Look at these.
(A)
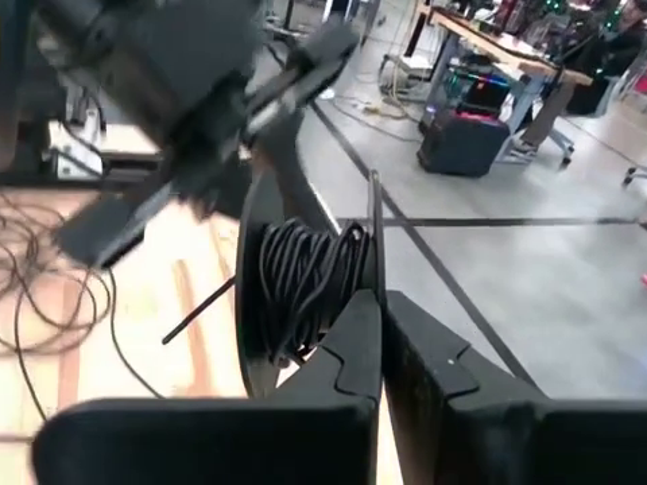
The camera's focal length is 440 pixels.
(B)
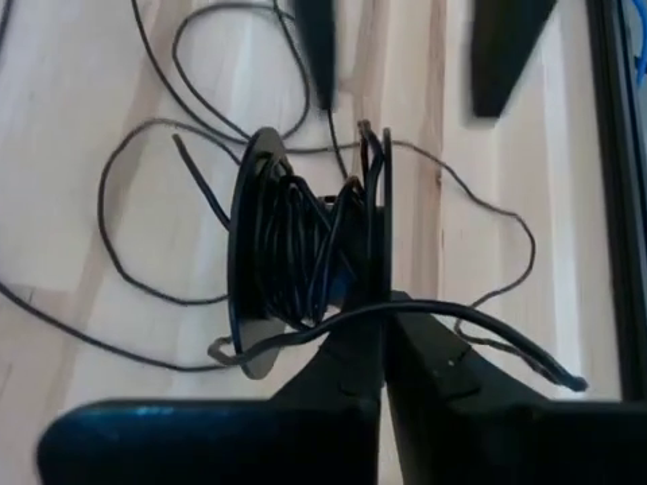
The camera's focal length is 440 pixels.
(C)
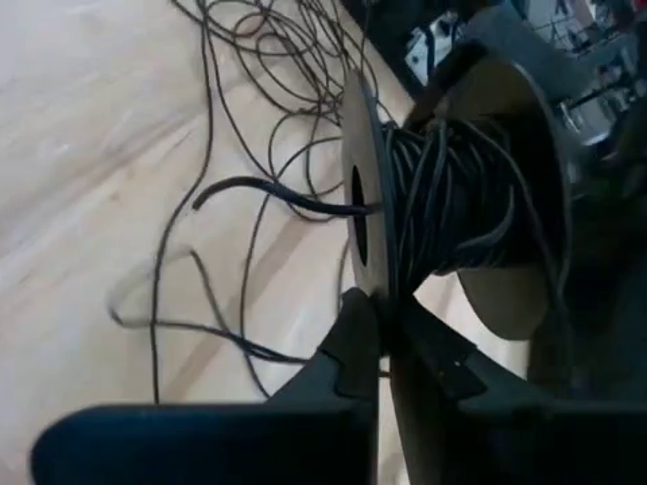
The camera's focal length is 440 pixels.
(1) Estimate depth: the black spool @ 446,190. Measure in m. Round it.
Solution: 0.1 metres
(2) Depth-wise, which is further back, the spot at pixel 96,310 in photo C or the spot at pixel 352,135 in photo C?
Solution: the spot at pixel 96,310 in photo C
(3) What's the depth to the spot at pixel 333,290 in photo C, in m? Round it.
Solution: 0.3 metres
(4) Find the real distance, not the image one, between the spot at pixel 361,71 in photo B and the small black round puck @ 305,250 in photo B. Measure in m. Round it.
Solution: 0.2 metres
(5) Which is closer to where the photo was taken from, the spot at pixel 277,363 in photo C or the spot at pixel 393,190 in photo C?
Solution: the spot at pixel 393,190 in photo C
